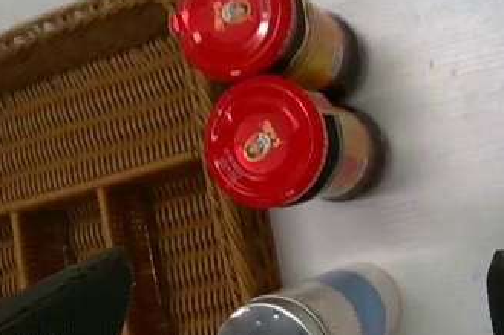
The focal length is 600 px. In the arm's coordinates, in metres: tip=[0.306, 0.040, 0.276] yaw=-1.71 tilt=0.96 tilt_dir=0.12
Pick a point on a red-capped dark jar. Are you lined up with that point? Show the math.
Red-capped dark jar: at (245, 22)
Going straight down, the gripper lands at: (463, 229)
Gap right in the image ≈ -0.087 m
Gap up in the image ≈ 0.106 m
Image right, in the arm's axes = (cos(yaw), sin(yaw)) = (cos(-1.71), sin(-1.71)) = (-0.139, -0.990)
Image up, in the arm's axes = (-sin(yaw), cos(yaw)) = (0.990, -0.139)
Move = gap right × image right + gap up × image up = -0.087 × (-0.139, -0.990) + 0.106 × (0.990, -0.139) = (0.117, 0.071) m
Target = tip + move = (0.306, 0.040) + (0.117, 0.071) = (0.423, 0.111) m
Length of the move = √(0.117² + 0.071²) = 0.137 m
Lined up (within 0.02 m)? 0.137 ≥ 0.02, so no
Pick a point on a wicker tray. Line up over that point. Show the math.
Wicker tray: at (48, 139)
Going straight down, the gripper lands at: (463, 229)
Gap right in the image ≈ -0.345 m
Gap up in the image ≈ 0.070 m
Image right, in the arm's axes = (cos(yaw), sin(yaw)) = (cos(-1.71), sin(-1.71)) = (-0.139, -0.990)
Image up, in the arm's axes = (-sin(yaw), cos(yaw)) = (0.990, -0.139)
Move = gap right × image right + gap up × image up = -0.345 × (-0.139, -0.990) + 0.070 × (0.990, -0.139) = (0.117, 0.332) m
Target = tip + move = (0.306, 0.040) + (0.117, 0.332) = (0.423, 0.372) m
Length of the move = √(0.117² + 0.332²) = 0.352 m
Lined up before the move (within 0.02 m)? 0.352 ≥ 0.02, so no
